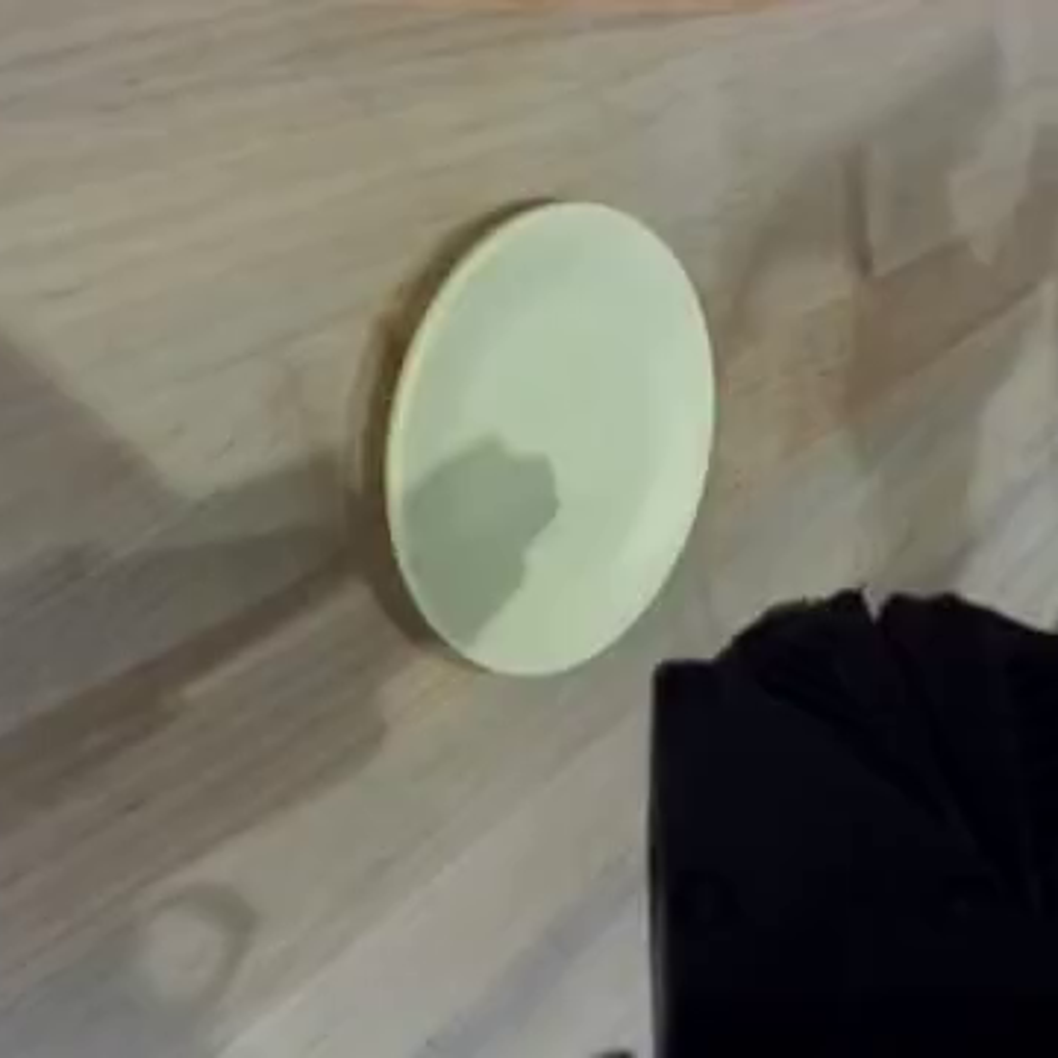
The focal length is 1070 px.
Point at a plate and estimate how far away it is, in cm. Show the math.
Pixel: (556, 383)
Endpoints: (503, 672), (596, 208)
Size in the image = sqrt((596 - 503)^2 + (672 - 208)^2) = 473 px
Real size: about 11.4 cm
Depth = focal length * real size / size in the image = 1070 * 11.4 / 473 = 25.8 cm
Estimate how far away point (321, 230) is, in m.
0.206
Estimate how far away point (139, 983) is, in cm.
20.9
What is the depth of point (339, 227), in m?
0.208
